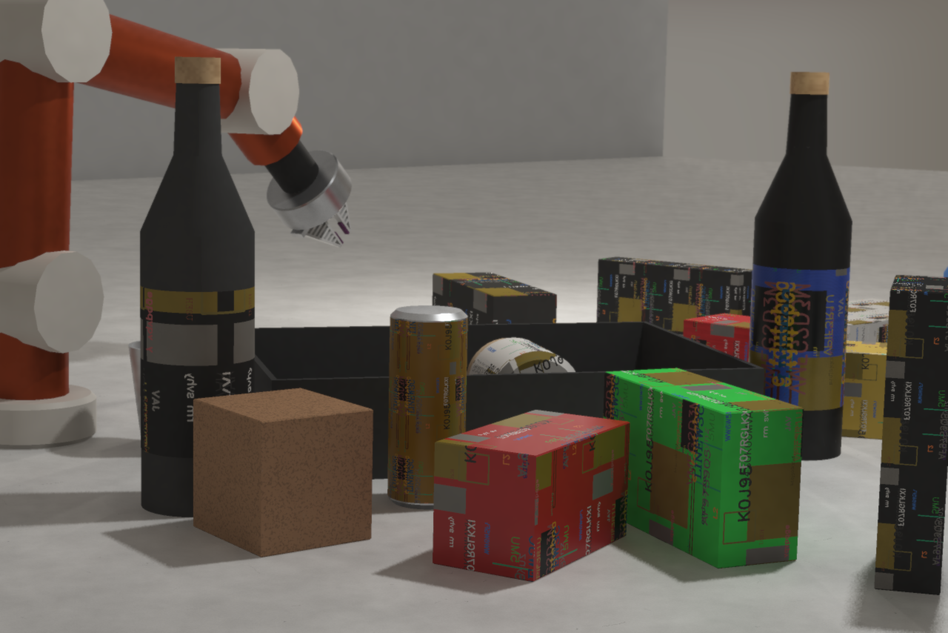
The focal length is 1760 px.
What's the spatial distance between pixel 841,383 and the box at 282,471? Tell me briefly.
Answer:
~517 mm
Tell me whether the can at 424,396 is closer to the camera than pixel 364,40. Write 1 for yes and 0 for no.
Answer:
1
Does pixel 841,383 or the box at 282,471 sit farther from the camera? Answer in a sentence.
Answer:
Pixel 841,383 is the more distant one.
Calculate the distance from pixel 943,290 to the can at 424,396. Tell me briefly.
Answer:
Roughly 357 mm.
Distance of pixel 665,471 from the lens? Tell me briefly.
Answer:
1123 mm from the camera.
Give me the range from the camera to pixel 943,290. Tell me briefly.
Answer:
Looks like 1010 mm.
